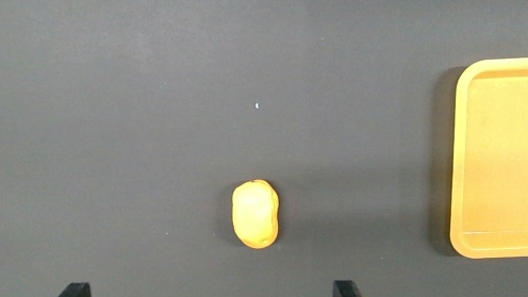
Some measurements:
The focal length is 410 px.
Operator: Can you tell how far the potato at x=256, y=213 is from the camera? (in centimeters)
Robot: 54.3 cm
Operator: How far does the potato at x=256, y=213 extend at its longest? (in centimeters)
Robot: 9.6 cm
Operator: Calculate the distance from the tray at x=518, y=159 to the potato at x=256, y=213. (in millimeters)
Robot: 363 mm
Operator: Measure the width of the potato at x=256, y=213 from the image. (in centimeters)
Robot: 6.4 cm
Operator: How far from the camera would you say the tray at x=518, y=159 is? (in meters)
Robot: 0.552 m
